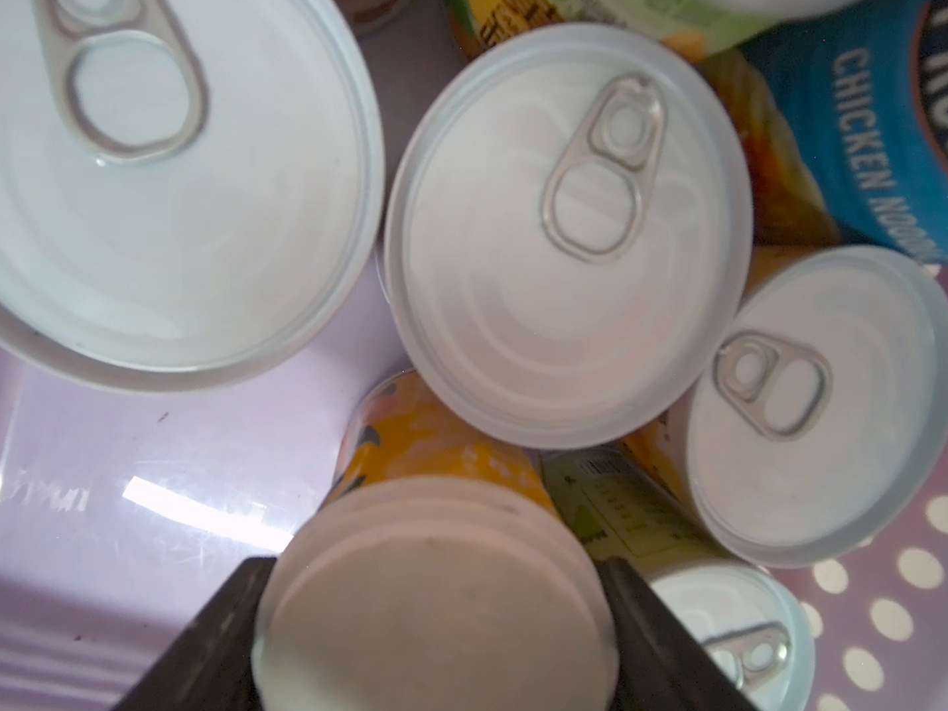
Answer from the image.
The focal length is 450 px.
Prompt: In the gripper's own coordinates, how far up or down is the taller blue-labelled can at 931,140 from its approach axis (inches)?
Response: Up: 3.2 inches.

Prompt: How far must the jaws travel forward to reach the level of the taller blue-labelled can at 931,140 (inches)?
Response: Around 0.7 inches.

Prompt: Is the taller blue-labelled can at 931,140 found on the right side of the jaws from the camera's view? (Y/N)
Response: Y.

